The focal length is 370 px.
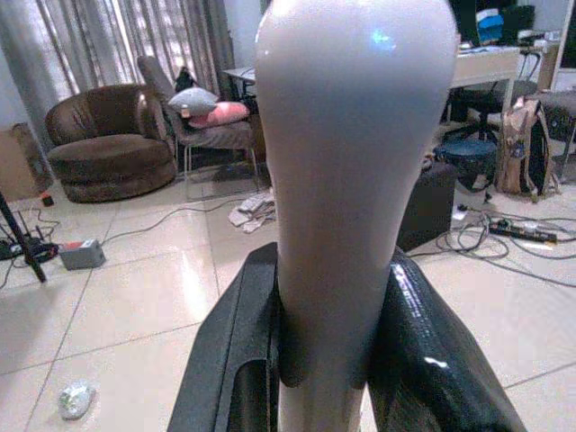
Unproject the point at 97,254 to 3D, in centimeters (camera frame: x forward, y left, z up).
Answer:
(152.4, 81.6, -16.7)

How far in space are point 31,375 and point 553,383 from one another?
138.3cm

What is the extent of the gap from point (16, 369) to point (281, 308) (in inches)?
52.90

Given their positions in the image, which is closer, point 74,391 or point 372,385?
point 372,385

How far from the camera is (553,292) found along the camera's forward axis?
112.2 centimetres

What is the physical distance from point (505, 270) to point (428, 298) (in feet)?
4.512

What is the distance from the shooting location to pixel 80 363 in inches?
41.51

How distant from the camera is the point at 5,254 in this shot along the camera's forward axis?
1.691 meters

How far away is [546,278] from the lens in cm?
117.9

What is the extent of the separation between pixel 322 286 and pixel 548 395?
1.059 meters

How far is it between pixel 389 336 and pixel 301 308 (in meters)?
0.017

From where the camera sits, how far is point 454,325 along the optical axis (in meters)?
0.070

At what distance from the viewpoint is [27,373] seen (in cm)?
104.4

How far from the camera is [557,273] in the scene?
3.920 feet

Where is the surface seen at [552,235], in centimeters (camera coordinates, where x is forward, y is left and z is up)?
(135.7, -98.7, -7.8)

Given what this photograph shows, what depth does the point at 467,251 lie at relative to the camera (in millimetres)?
1359

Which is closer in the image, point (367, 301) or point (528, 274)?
point (367, 301)

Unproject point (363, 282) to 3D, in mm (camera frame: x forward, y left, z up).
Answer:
(63, -13, -12)

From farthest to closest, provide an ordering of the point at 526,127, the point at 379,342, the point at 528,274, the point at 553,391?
the point at 526,127, the point at 528,274, the point at 553,391, the point at 379,342

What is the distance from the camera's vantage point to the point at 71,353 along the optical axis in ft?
3.588

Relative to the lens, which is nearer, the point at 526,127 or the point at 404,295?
the point at 404,295

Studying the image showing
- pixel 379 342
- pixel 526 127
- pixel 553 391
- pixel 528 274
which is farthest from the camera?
pixel 526 127
